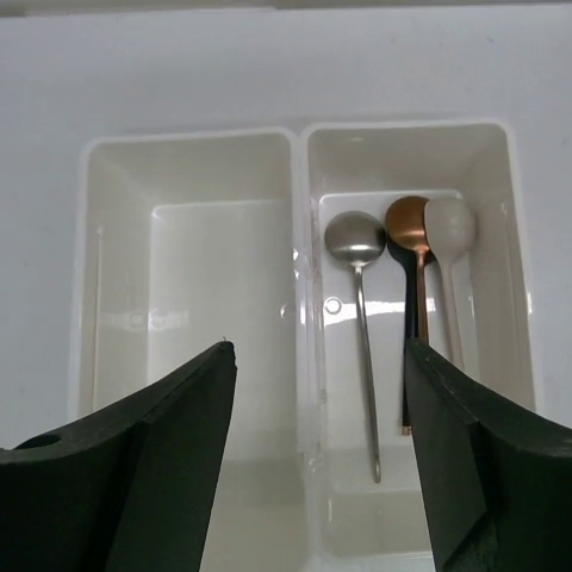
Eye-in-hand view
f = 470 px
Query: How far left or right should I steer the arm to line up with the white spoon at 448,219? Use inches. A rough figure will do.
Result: My estimate is 4 inches to the right.
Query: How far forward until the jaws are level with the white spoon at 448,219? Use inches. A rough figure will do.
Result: Roughly 7 inches.
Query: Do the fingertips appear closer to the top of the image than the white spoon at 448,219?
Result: No.
